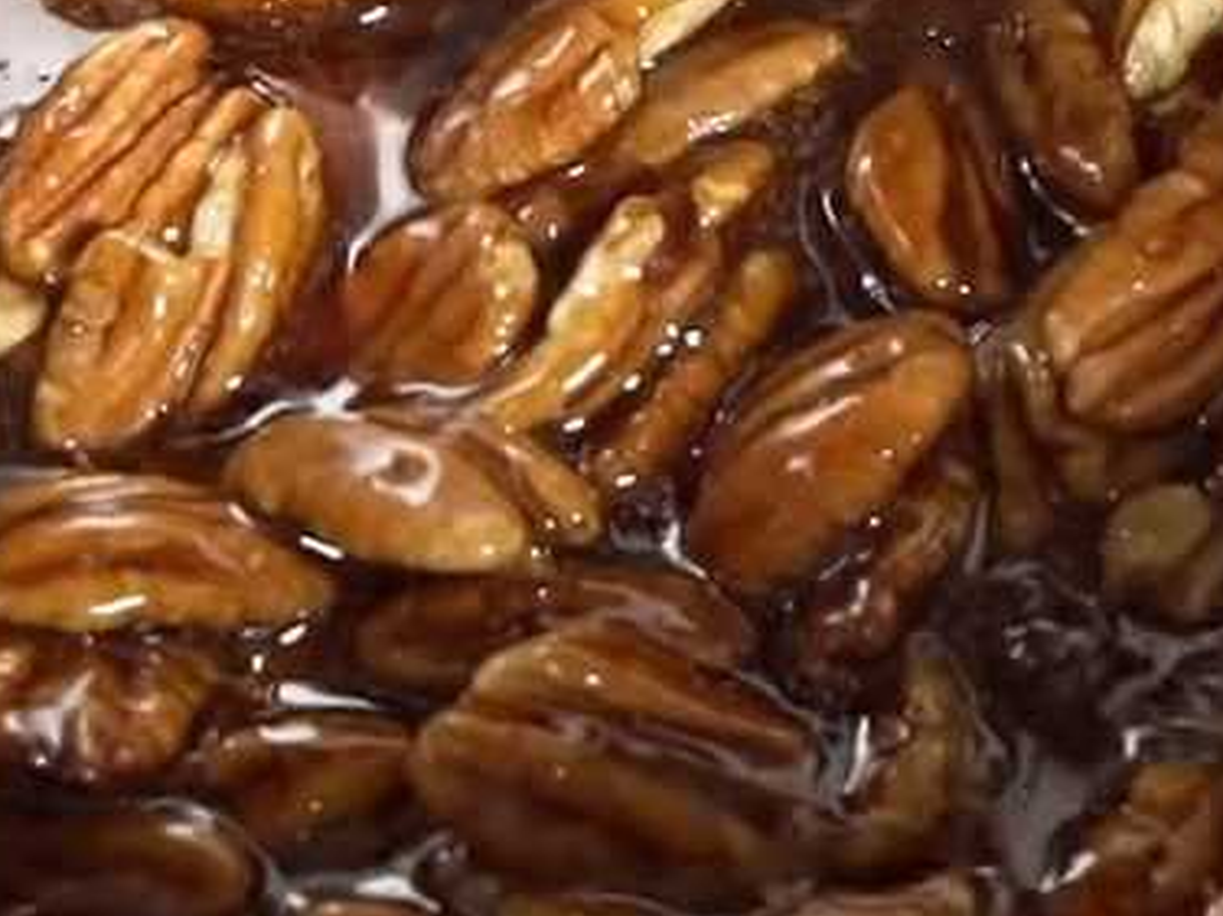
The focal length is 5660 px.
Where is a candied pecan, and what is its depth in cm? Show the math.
Location: (618, 767)
Edges: (419, 735), (810, 800)
Size in the image = sqrt((810 - 419)**2 + (800 - 735)**2) = 396 px
Real size ~ 2.8 cm
Distance from the camera = focal length * real size / size in the image = 5660 * 2.8 / 396 = 40.0 cm
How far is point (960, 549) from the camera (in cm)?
42.1
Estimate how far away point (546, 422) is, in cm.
42.9
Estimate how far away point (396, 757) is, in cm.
40.5
